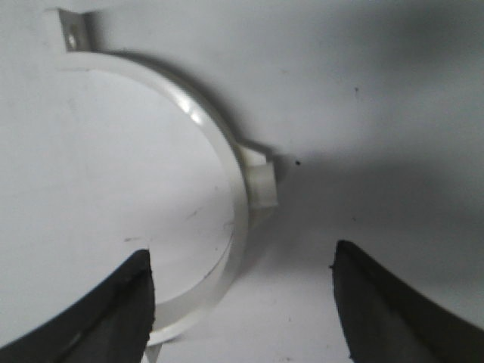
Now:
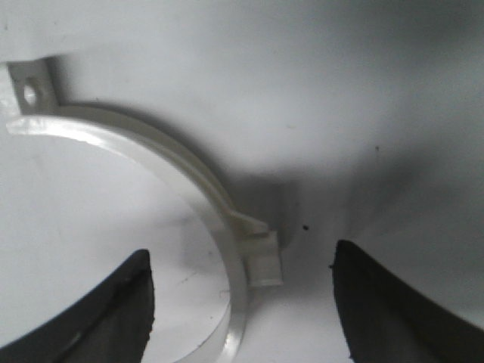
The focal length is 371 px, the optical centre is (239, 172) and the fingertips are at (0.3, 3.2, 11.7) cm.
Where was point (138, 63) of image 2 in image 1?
[160, 17]
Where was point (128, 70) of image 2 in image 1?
[151, 24]
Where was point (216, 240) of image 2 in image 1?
[225, 170]
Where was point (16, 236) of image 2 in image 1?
[48, 173]
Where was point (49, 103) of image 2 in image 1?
[85, 48]
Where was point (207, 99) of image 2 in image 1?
[215, 48]
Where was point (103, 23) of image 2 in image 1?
out of view
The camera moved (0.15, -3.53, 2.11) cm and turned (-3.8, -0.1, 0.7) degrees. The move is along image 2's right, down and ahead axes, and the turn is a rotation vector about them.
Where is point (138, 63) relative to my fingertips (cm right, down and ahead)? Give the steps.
Same point in image 1: (160, 17)
Lens distortion: small
With the camera's turn undone = (160, 17) rotated by (3.8, 0.1, -0.7) degrees = (156, -12)
Disparity in y = -12 - 63 = -75 px
Pixels from centre = -12 - 172 = -184 px
Depth = (focal length * move down - pixels from centre * move ahead) / disparity = (371 * (-3.53) - (-184) * 2.11) / (-75) = (-1309.63 - (-388.24)) / (-75) = -921.39 / (-75) = 12.3 cm
Right of the camera = (x - centre x) * depth / focal length = (138 - 239) * 12.3 / 371 = -3.3 cm
Down from the camera = (y - centre y) * depth / focal length = (63 - 172) * 12.3 / 371 = -3.6 cm
Offset = (right, down, depth) - fingertips = (-3.3, -3.6, 12.3) - (0.3, 3.2, 11.7) = (-3.6, -6.8, 0.6) cm
Between the fingers? no
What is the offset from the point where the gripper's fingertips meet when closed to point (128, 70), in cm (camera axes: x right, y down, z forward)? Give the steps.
Same point in image 1: (151, 24)
Lens distortion: small
With the camera's turn undone = (151, 24) rotated by (3.8, 0.1, -0.7) degrees = (147, -4)
Disparity in y = -4 - 70 = -74 px
Pixels from centre = -4 - 172 = -176 px
Depth = (focal length * move down - pixels from centre * move ahead) / disparity = (371 * (-3.53) - (-176) * 2.11) / (-74) = (-1309.63 - (-371.36)) / (-74) = -938.27 / (-74) = 12.7 cm
Right of the camera = (x - centre x) * depth / focal length = (128 - 239) * 12.7 / 371 = -3.8 cm
Down from the camera = (y - centre y) * depth / focal length = (70 - 172) * 12.7 / 371 = -3.5 cm
Offset = (right, down, depth) - fingertips = (-3.8, -3.5, 12.7) - (0.3, 3.2, 11.7) = (-4.1, -6.7, 1.0) cm
Between the fingers? no
